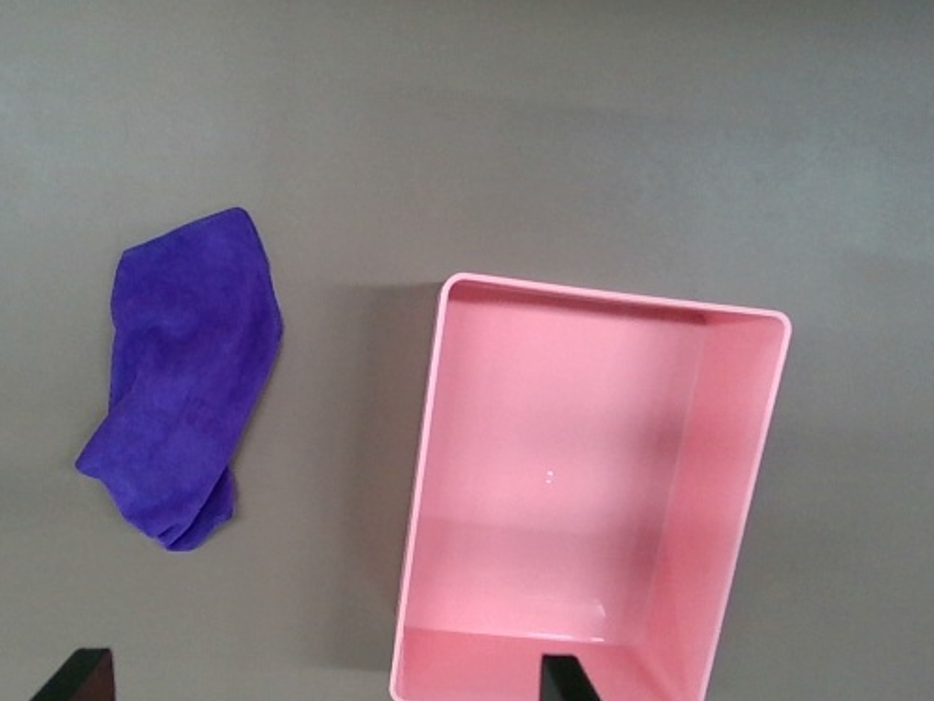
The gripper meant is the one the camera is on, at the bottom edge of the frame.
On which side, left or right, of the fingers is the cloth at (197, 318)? left
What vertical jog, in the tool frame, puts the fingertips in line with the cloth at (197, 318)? 0.080m up
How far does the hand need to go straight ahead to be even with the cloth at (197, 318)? about 0.418m
